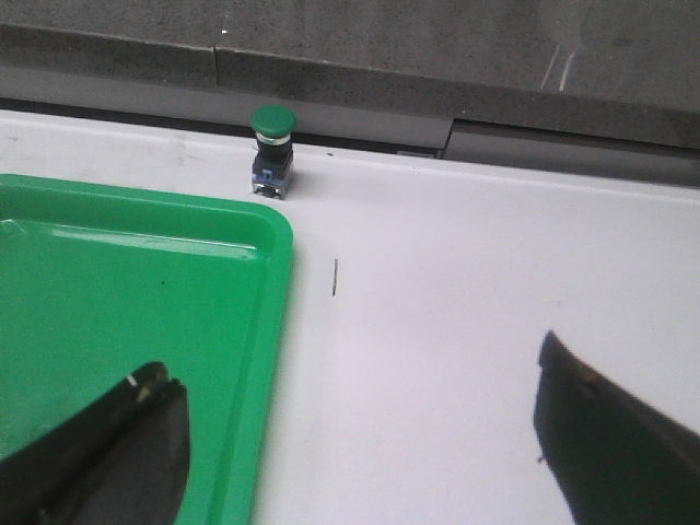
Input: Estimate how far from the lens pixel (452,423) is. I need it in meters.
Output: Its depth is about 0.367 meters.
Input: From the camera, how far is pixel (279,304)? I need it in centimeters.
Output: Looks like 38.1 centimeters.
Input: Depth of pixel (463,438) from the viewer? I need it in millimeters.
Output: About 361 millimeters from the camera.
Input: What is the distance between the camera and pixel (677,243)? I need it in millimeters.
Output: Roughly 516 millimeters from the viewpoint.
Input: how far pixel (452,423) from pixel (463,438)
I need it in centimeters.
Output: About 1.1 centimeters, straight-line.
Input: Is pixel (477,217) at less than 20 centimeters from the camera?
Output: no
